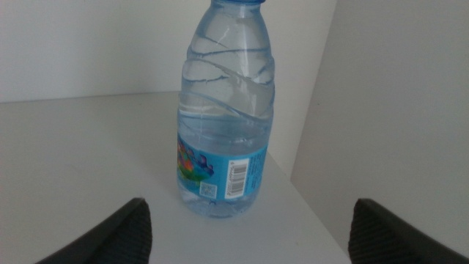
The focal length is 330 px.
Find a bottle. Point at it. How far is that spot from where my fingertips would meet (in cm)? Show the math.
Where the fingertips would meet: at (252, 219), depth: about 11.9 cm
Bottle: at (225, 111), depth: about 19.8 cm
Ahead = object depth - fingertip depth = 19.8 - 11.9 = 7.9 cm
Right of the fingertips: about -1.2 cm
Down from the fingertips: about -4.4 cm
Distance = sqrt(ahead^2 + right^2 + down^2) = sqrt(7.9^2 + (-1.2)^2 + (-4.4)^2) = 9.1 cm
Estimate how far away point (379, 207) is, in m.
0.10
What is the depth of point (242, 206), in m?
0.24
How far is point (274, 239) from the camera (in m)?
0.24
